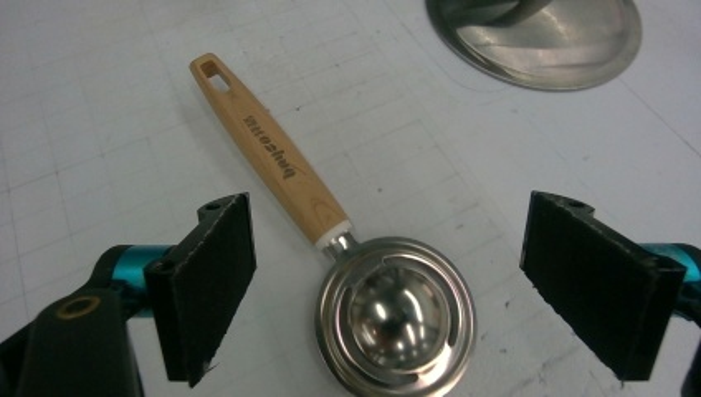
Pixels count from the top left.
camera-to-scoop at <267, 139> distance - 17.4cm.
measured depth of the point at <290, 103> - 21.1cm.
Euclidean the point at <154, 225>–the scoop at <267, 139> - 7.1cm.
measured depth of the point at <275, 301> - 16.5cm.
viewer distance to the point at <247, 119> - 17.6cm.
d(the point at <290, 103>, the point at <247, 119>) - 4.2cm.
